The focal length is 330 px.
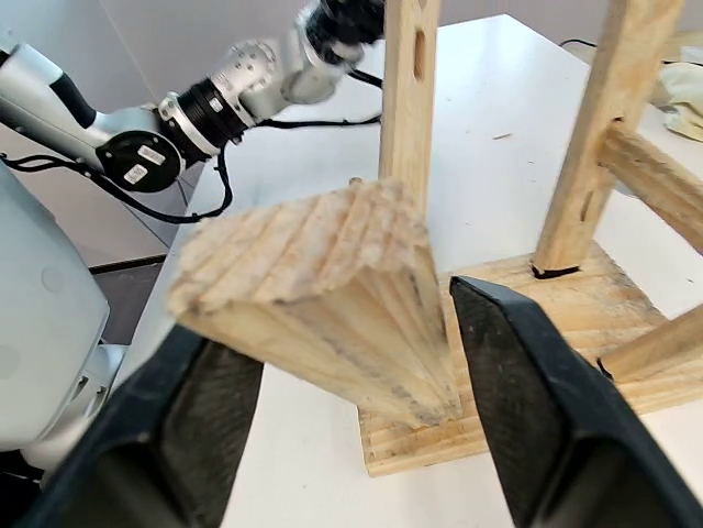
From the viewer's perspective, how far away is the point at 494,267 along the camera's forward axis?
32.0cm

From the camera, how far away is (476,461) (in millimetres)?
230

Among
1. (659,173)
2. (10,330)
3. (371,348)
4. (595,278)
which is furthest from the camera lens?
(595,278)

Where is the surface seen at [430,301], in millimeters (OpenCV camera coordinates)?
(15, 6, 71)

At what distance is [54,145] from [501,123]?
0.561m

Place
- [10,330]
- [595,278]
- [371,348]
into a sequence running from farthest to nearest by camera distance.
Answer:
[595,278], [10,330], [371,348]

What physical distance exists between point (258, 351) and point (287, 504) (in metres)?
0.218

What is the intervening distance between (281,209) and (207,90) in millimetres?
319

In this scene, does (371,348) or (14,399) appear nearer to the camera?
(371,348)

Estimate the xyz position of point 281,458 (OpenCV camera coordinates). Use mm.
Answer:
(-58, 138, 252)

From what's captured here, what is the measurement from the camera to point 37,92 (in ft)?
0.880

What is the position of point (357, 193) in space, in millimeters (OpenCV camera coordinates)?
(0, -19, 78)

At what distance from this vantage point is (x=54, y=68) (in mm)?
276

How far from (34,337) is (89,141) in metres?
0.178

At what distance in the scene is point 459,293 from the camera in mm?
97

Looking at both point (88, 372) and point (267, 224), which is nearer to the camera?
point (267, 224)

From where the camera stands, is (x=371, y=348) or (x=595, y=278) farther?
(x=595, y=278)

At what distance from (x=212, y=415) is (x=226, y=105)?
341mm

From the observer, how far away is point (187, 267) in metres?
0.067

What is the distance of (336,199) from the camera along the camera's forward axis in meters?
0.078

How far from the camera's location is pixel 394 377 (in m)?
0.090

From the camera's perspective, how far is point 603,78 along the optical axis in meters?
0.182

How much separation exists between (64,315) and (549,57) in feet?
2.849
